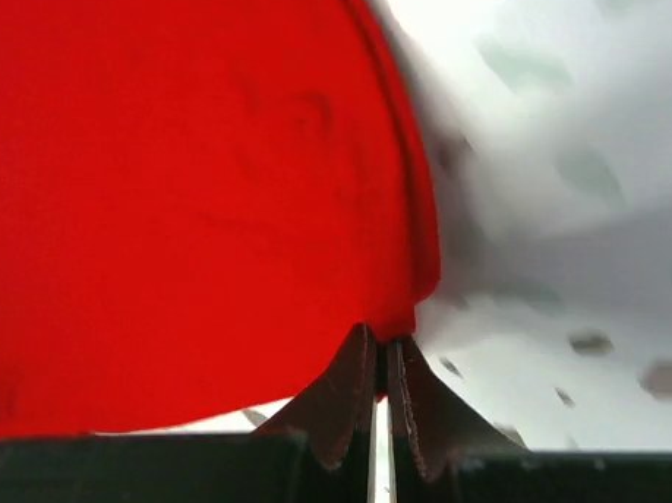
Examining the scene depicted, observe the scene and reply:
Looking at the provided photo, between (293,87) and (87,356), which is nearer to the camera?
(293,87)

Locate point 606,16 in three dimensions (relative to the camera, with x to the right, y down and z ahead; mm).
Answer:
(49, -43, 101)

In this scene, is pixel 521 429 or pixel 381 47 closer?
pixel 381 47

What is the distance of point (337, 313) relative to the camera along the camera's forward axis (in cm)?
17.1

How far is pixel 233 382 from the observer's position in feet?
0.681

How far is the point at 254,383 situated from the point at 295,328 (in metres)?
0.034

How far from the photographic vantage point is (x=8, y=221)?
0.222 metres

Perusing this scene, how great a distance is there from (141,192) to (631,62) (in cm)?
14.4

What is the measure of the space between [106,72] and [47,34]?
21 millimetres

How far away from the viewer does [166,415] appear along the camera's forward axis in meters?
0.232

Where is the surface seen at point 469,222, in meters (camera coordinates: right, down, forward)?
(0.033, -0.007, 0.142)

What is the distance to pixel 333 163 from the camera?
15.1 centimetres

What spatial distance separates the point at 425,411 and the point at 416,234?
0.067m

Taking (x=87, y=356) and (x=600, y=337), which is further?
(x=87, y=356)

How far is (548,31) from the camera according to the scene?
0.109 meters

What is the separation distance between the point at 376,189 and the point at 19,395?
205 mm

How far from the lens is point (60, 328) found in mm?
236

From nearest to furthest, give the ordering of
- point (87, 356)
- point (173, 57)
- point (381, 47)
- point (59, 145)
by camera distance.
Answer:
1. point (381, 47)
2. point (173, 57)
3. point (59, 145)
4. point (87, 356)

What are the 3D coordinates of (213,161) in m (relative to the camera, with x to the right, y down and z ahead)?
(-0.035, -0.026, 0.169)

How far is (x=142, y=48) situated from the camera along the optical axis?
0.162m

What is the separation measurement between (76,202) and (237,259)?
6.3cm

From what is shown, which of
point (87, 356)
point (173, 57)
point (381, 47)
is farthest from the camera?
point (87, 356)

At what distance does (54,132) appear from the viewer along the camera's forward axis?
0.192 m
